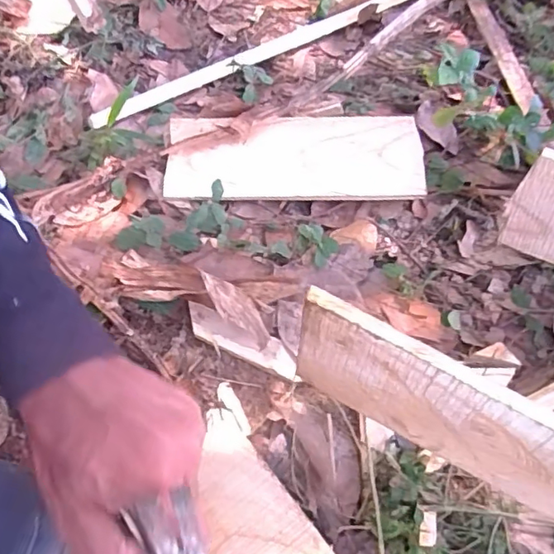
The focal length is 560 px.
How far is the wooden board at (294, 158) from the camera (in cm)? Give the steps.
Edge pixels: (167, 158), (423, 158)
Actual size ≈ 31.3 cm
Apparent size = 423 - 167 = 256 px
Distance = focal length × actual size / apparent size = 560 × 31.3 / 256 = 68.5 cm
